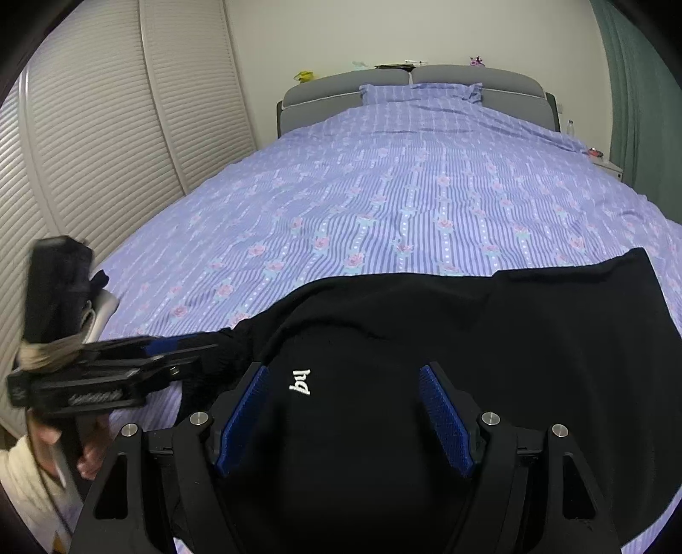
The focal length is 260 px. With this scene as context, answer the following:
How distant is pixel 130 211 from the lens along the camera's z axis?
41.57 inches

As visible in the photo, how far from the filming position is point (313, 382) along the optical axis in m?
0.147

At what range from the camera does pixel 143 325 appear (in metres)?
0.277

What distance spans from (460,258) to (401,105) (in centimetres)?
118.6

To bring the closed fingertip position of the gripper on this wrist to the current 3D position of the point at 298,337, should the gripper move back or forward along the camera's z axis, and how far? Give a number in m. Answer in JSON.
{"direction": "forward", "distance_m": 0.045}

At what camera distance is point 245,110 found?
172.4cm

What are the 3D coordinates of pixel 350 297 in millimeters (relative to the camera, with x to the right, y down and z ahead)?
(5, 3, 193)

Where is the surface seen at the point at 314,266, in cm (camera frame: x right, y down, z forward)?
(-3.2, -3.0, 29.2)

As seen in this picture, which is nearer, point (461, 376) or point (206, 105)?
point (461, 376)

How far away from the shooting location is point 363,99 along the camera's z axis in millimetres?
1255

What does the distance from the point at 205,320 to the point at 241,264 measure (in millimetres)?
96

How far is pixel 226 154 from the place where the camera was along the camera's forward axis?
1654 millimetres

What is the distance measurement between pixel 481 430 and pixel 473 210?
0.337m

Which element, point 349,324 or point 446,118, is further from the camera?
point 446,118

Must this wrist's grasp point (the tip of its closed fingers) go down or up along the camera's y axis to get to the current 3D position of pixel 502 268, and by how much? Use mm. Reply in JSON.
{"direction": "up", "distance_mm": 62}

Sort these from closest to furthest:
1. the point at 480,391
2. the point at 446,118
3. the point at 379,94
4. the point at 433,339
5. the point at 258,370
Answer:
the point at 258,370 → the point at 480,391 → the point at 433,339 → the point at 446,118 → the point at 379,94

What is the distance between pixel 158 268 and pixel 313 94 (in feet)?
5.363

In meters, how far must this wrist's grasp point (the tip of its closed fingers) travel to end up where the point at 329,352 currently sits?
0.034

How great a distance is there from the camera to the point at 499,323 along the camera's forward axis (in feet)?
0.539

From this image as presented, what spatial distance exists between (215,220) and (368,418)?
49.5 centimetres

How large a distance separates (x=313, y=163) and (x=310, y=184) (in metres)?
0.187

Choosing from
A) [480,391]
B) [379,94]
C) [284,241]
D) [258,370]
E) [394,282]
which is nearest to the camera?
[258,370]

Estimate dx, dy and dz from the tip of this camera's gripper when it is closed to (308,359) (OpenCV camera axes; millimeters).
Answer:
(-23, 5, 30)

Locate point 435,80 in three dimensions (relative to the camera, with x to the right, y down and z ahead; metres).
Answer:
(0.541, -1.255, 1.104)

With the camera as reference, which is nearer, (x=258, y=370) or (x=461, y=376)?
(x=258, y=370)

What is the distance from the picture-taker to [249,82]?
5.118 ft

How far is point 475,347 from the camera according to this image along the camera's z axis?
15.5 cm
